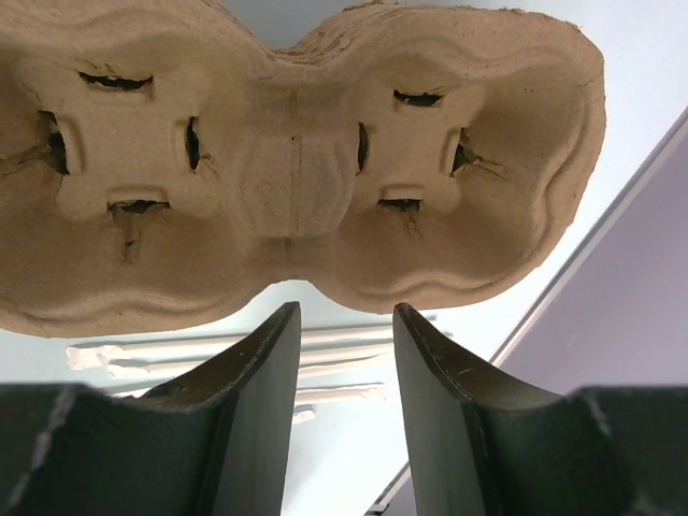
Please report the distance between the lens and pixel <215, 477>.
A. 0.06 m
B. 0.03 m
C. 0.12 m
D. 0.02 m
A
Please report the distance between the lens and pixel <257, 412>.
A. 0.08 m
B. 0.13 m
A
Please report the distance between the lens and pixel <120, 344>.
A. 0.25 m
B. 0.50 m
A
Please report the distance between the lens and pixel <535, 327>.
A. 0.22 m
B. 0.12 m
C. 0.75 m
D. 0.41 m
D
